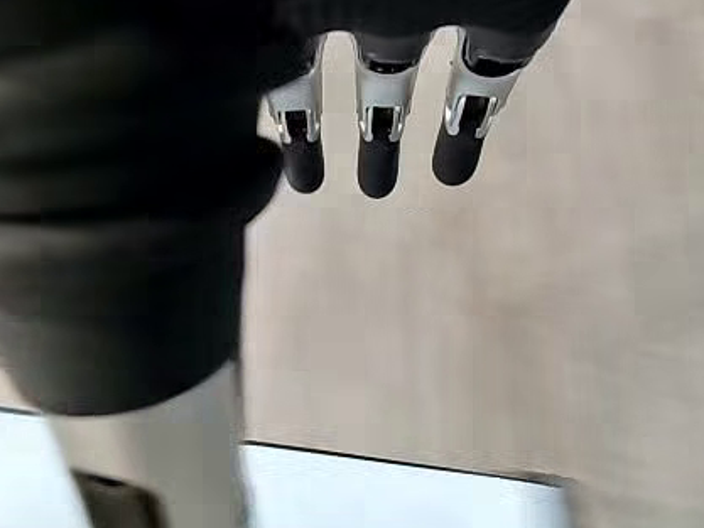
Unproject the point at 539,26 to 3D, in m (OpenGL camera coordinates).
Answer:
(0.028, 0.036, -0.085)

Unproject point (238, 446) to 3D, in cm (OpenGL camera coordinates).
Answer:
(-2.2, -3.5, -9.9)

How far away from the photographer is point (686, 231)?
0.682 m

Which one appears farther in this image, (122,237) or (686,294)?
(686,294)

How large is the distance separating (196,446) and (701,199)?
756mm

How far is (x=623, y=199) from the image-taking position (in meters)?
0.765

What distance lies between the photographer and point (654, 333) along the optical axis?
66.8 centimetres

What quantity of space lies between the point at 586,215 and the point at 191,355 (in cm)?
83.6

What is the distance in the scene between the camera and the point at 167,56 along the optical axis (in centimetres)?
4.6

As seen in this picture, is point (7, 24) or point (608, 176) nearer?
point (7, 24)

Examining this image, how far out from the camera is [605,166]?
80.8 cm

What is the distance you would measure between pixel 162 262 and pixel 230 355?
16 mm

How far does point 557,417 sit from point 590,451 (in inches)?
2.57

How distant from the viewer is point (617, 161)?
0.793 m

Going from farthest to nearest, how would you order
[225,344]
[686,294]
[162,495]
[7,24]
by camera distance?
[686,294] > [162,495] > [225,344] > [7,24]

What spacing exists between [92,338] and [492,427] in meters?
0.867

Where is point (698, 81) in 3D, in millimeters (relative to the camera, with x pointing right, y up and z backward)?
(450, 235, -732)

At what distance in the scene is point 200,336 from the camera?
6.0cm

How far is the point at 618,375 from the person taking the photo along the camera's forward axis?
686mm

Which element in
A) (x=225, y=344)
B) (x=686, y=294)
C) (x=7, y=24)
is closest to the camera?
(x=7, y=24)

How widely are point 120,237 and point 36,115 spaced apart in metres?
0.012

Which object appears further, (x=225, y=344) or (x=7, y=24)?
(x=225, y=344)

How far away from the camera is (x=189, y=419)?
2.51 inches
